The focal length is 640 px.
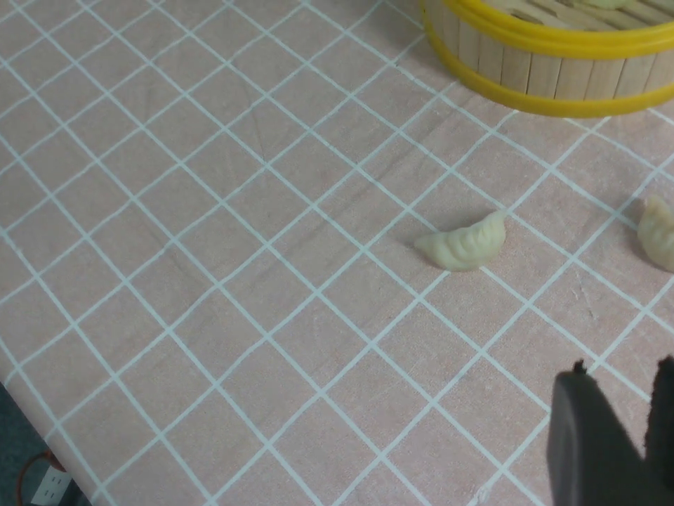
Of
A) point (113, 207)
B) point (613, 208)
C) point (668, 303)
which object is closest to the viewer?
point (668, 303)

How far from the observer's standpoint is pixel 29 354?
0.400 m

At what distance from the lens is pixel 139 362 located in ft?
1.264

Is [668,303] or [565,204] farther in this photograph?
[565,204]

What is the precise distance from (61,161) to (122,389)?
0.188m

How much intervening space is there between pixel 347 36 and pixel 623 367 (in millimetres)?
306

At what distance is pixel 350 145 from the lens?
43.4 centimetres

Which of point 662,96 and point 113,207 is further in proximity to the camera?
point 113,207

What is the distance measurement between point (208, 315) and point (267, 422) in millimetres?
78

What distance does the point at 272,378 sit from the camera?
0.365m

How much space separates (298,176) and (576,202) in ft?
0.588

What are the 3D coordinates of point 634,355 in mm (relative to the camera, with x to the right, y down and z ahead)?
(159, 55, 333)

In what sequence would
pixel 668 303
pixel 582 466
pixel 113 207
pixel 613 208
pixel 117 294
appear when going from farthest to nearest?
1. pixel 113 207
2. pixel 117 294
3. pixel 613 208
4. pixel 668 303
5. pixel 582 466

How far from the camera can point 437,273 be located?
0.377 m

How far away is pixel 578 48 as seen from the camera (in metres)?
0.363

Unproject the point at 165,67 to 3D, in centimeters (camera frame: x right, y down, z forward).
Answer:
(-13.2, -14.3, 50.3)

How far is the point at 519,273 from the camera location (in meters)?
0.367

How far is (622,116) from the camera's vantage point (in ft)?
1.331

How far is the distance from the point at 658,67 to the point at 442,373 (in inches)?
8.77

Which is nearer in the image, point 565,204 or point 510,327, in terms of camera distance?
point 510,327

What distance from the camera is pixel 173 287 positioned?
0.406 metres

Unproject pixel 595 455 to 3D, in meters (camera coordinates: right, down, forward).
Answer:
(0.035, 0.027, 0.084)

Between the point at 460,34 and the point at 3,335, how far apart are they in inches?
13.57
